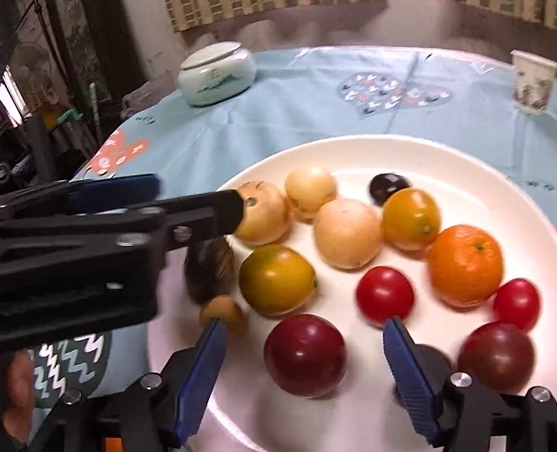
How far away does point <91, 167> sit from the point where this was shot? 37.6 cm.
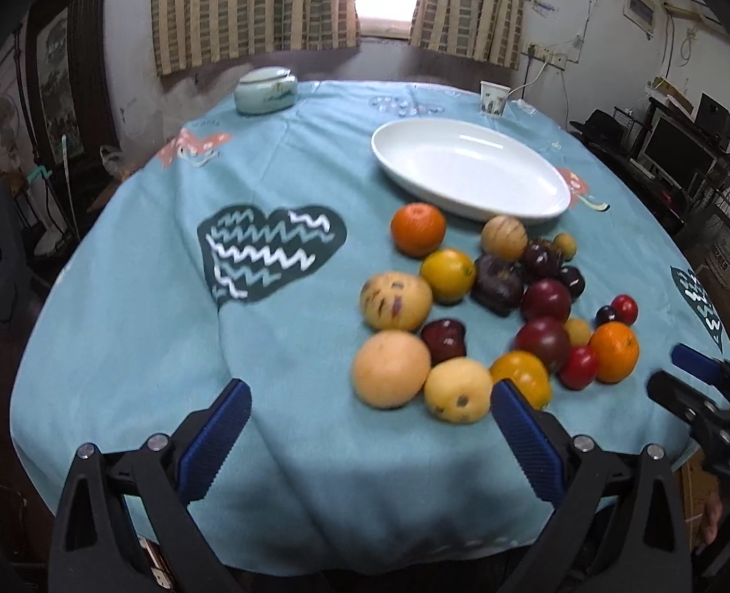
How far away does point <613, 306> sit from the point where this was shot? 20.0 cm.
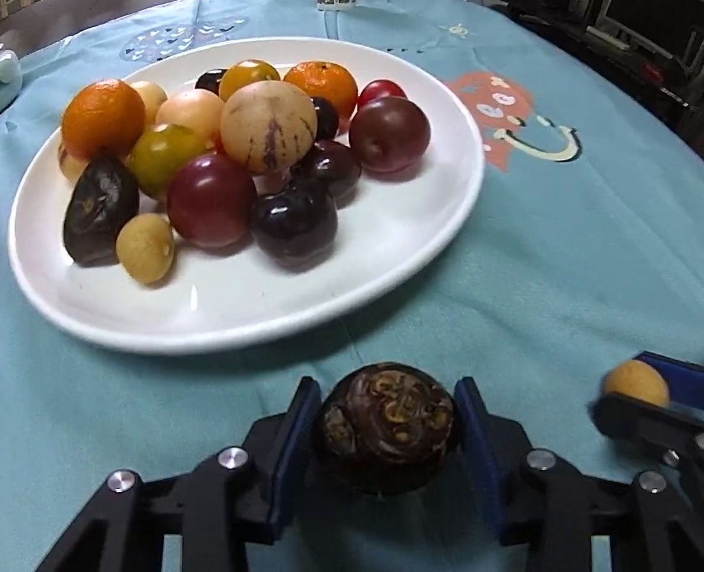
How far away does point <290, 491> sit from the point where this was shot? 8.0 cm.
